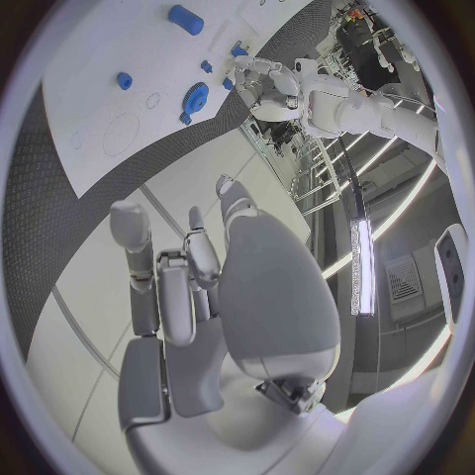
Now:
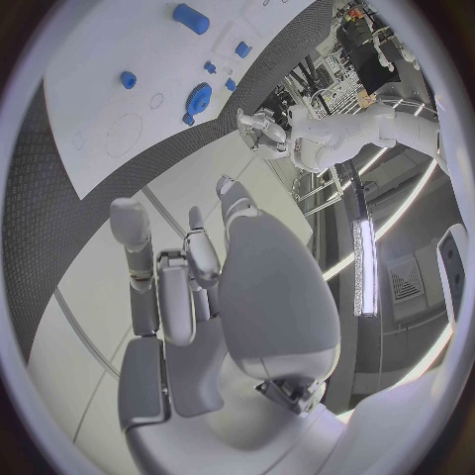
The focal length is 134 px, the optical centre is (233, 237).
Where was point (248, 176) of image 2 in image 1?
[247, 174]
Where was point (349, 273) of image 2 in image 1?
[347, 273]
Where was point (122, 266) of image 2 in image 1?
[120, 265]
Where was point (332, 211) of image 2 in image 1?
[331, 211]
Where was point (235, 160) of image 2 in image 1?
[233, 159]
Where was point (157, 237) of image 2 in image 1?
[157, 236]
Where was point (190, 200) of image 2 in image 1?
[189, 199]
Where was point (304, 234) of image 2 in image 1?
[302, 233]
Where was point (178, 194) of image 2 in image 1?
[176, 193]
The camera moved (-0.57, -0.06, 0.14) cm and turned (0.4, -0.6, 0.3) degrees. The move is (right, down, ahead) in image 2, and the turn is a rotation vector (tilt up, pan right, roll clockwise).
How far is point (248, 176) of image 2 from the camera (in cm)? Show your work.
In image 1: (247, 174)
Lens distortion: too large to triangulate
Depth ≈ 125.8 cm
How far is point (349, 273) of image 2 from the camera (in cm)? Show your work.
In image 1: (347, 273)
Lens distortion: too large to triangulate
Depth ≈ 181.3 cm
